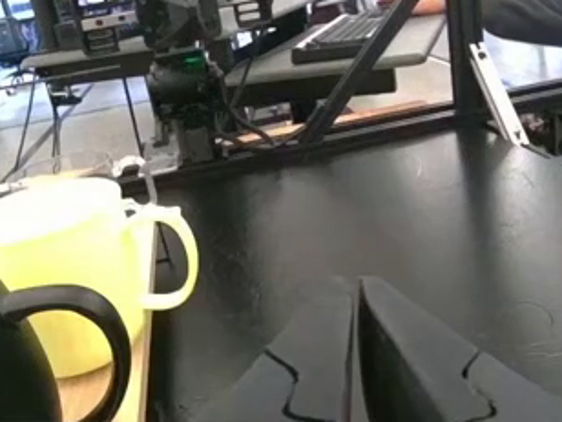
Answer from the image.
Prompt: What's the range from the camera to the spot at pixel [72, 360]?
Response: Estimated at 310 millimeters.

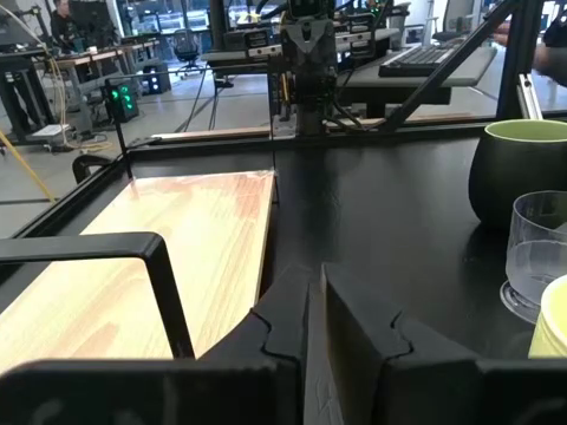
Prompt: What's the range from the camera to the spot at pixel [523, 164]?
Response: Estimated at 360 millimeters.

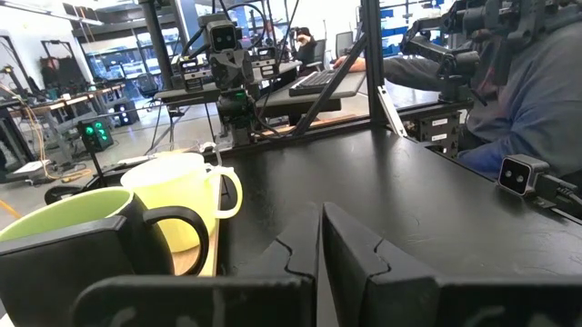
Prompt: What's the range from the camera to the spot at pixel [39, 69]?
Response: Estimated at 3861 millimeters.

